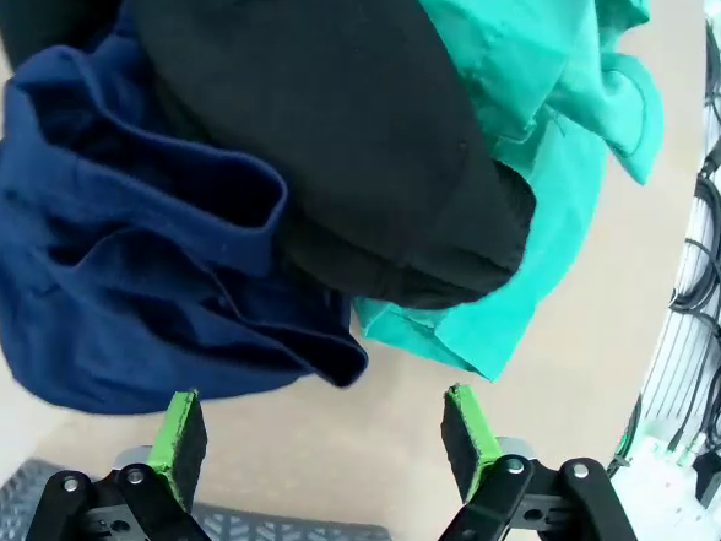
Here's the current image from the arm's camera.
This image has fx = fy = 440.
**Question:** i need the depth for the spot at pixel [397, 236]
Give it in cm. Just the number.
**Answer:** 11.3

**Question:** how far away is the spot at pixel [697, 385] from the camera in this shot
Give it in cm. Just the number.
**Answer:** 49.3

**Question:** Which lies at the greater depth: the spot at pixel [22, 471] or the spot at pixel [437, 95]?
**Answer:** spot at pixel [22, 471]

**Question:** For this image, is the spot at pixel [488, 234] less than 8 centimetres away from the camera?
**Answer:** Nope.

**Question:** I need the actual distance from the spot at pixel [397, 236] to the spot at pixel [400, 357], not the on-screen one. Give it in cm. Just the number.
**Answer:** 16.3

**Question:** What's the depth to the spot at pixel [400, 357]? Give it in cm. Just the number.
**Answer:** 26.3

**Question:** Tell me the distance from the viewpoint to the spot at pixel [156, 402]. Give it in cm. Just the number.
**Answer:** 21.0

